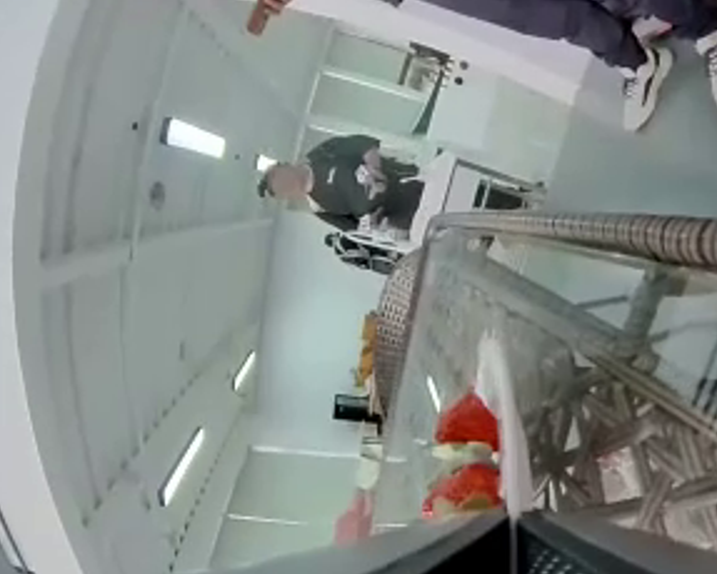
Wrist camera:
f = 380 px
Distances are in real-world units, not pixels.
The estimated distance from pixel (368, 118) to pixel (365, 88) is 46 cm.
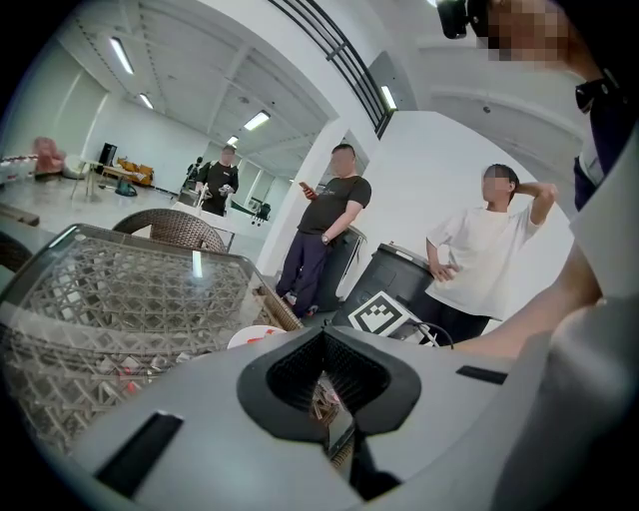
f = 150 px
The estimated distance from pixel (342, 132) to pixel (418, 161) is 112 cm.
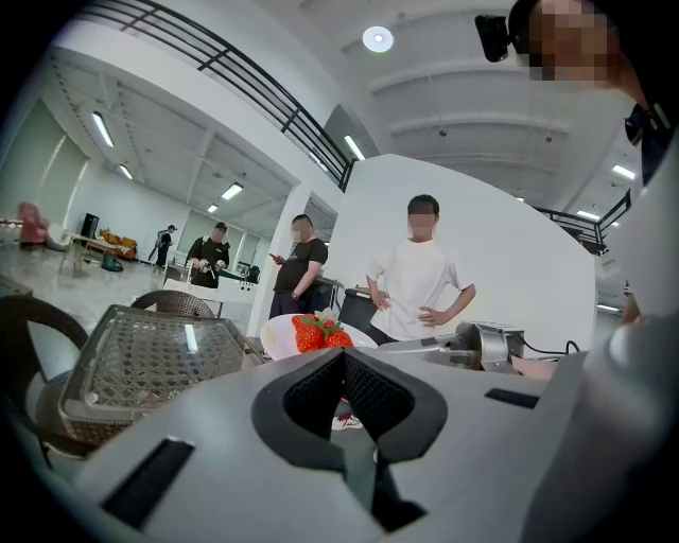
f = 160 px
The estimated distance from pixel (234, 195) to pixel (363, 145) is 381 cm.
